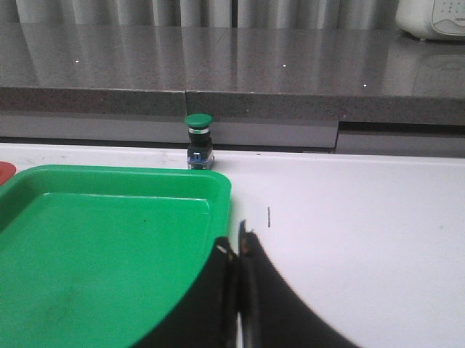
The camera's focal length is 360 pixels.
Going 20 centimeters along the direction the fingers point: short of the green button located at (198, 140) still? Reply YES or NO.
YES
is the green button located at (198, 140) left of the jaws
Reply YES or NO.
YES
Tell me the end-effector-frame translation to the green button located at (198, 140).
left by 4.8 centimeters / down by 6.5 centimeters / forward by 36.2 centimeters
